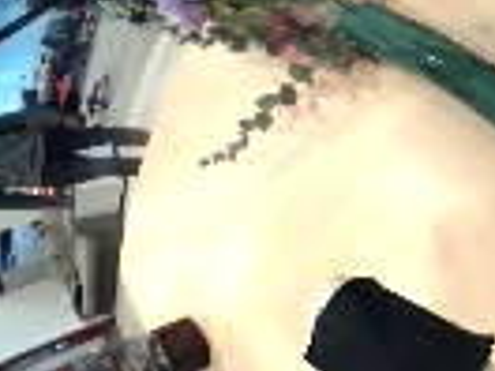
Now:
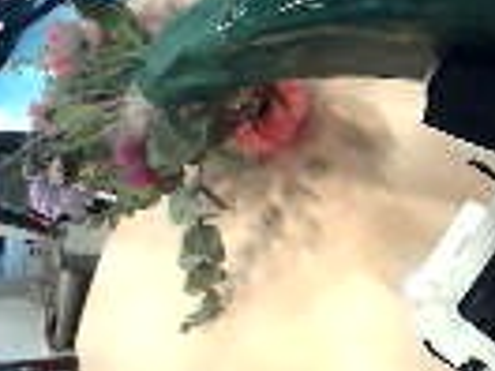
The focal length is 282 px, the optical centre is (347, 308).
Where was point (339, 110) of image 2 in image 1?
out of view
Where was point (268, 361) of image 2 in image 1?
[338, 137]
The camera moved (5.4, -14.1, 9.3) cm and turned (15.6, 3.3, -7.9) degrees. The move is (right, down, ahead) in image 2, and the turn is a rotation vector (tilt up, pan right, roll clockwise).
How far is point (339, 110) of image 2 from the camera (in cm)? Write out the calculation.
Same point in image 1: out of view, so can't triangulate
Depth by eye ≈ 17.8 cm
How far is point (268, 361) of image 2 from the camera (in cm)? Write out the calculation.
Same point in image 1: (338, 137)
Lens distortion: too large to triangulate
Depth by eye ≈ 21.0 cm
